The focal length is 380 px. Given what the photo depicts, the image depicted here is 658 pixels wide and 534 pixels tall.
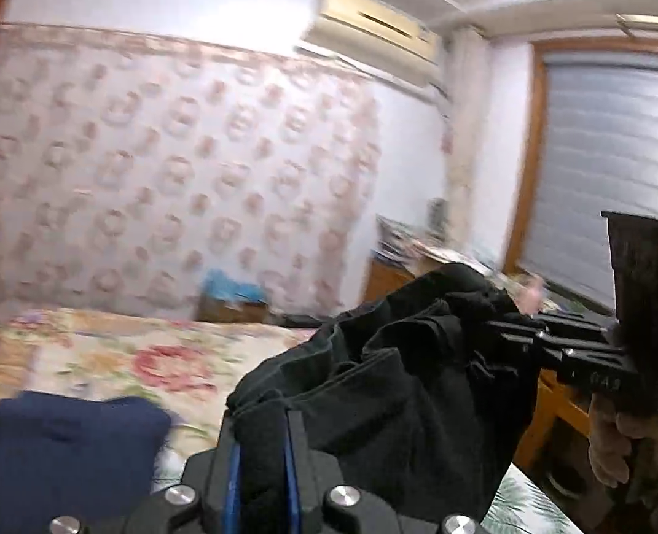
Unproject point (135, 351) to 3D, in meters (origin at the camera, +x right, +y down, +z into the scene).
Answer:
(-0.615, 0.260, 1.069)

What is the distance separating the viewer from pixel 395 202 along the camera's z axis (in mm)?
2450

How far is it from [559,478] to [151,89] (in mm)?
2719

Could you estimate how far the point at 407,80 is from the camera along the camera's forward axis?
2.211 meters

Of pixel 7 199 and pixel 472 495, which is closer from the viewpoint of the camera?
pixel 472 495

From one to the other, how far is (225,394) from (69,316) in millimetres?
670

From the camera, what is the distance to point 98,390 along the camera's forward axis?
0.809 m

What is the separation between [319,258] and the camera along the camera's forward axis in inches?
88.85

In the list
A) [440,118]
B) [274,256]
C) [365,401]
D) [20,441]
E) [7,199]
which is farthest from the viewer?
[440,118]

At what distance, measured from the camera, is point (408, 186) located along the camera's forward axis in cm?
246.9

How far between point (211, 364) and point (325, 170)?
1.387 meters

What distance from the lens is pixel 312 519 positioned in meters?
0.066

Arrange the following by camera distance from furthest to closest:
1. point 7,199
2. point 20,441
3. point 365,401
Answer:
point 7,199
point 20,441
point 365,401

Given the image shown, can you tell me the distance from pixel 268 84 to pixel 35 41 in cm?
130.1

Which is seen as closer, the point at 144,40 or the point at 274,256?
the point at 144,40

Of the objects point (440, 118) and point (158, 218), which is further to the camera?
point (440, 118)

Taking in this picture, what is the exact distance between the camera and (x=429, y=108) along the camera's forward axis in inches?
94.02

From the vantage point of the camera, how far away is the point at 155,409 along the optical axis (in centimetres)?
28.1

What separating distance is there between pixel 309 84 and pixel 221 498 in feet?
7.225

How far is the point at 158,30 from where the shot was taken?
1.549 metres

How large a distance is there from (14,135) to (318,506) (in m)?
2.117

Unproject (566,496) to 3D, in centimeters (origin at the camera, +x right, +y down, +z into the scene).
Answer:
(113.3, 93.7, 121.2)

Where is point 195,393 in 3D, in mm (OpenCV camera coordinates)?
(-363, 345, 950)
